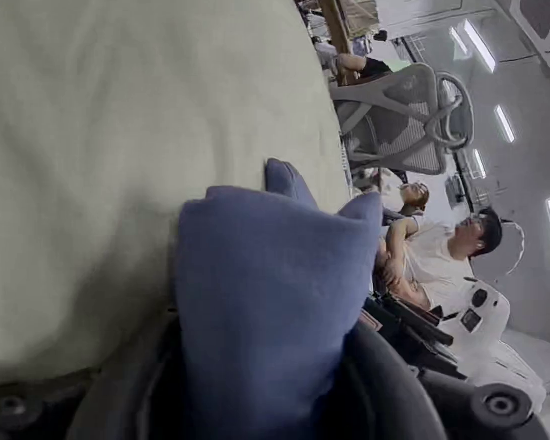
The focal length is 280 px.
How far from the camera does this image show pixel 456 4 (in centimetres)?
449.9

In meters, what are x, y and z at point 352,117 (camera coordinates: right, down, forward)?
(0.338, -0.426, 1.129)

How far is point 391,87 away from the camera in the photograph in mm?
1057

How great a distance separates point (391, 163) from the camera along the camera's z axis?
1.21 metres

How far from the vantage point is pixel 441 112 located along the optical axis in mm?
970

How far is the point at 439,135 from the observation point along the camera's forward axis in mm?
1026

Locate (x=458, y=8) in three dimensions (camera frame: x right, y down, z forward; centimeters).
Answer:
(458.7, -473.2, 456.3)

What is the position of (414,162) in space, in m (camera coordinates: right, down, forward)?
(0.632, -0.236, 1.170)

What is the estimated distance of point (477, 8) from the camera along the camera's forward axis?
442.6cm

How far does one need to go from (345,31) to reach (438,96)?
676 mm

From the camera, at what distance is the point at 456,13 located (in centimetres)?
472.2

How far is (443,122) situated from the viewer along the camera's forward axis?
0.98m

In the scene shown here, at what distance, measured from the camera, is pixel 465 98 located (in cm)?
92.6

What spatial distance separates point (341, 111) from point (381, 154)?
26.6cm
